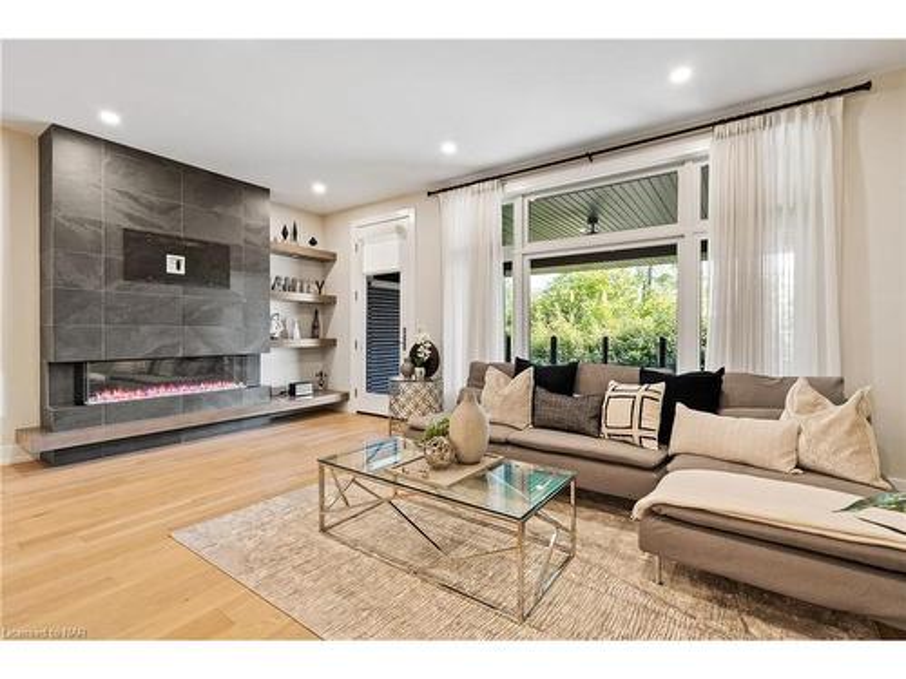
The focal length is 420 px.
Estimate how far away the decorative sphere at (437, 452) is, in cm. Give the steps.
Opposite edges: (423, 452), (455, 452)
Physical size ≈ 16.0 cm
Size in the image = 455 - 423 = 32 px
Depth = focal length × physical size / size in the image = 420 × 16.0 / 32 = 210.0 cm
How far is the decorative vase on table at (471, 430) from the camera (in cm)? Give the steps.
Opposite edges: (466, 387), (466, 464)
Physical size ≈ 39.5 cm
Size in the image = 464 - 387 = 77 px
Depth = focal length × physical size / size in the image = 420 × 39.5 / 77 = 215.5 cm
